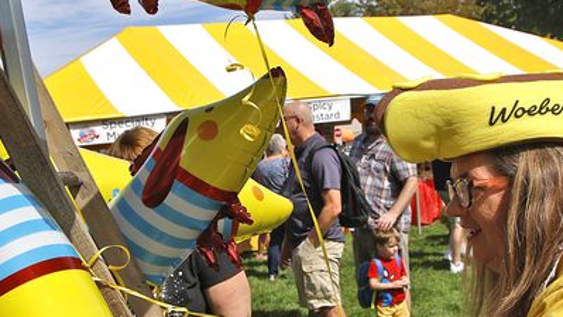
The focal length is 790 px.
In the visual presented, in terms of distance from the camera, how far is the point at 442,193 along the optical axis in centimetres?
913

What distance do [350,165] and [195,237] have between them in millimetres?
3701

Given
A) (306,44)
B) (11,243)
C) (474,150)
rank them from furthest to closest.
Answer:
1. (306,44)
2. (474,150)
3. (11,243)

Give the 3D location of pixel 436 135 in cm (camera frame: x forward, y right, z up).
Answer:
(161, 31, 5)

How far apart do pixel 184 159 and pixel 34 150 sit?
0.96ft

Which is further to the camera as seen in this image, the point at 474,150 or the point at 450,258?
the point at 450,258

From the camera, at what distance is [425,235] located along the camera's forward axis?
10.5 meters

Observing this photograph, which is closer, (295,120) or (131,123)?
(295,120)

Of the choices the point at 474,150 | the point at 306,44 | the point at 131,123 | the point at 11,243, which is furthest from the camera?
the point at 306,44

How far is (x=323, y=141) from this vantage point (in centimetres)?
521

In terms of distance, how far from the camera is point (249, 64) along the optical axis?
10952 mm

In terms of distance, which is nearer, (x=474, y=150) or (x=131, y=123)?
(x=474, y=150)

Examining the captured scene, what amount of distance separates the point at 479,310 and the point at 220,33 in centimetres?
1057

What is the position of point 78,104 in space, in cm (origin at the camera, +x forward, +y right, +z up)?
(998, -259, 68)

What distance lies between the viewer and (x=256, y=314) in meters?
7.04

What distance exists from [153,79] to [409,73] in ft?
13.0

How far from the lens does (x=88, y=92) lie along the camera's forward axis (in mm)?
10246

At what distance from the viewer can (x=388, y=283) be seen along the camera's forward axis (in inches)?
214

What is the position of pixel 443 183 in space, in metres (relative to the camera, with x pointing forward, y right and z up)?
(7.75, 1.56, -0.25)

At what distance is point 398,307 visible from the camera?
5.52m

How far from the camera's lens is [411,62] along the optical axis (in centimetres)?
1260

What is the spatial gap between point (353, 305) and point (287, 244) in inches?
75.8

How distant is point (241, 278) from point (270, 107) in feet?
3.92
